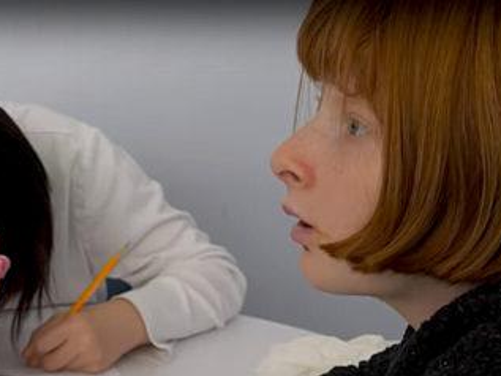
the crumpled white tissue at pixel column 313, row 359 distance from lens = 1.52 metres
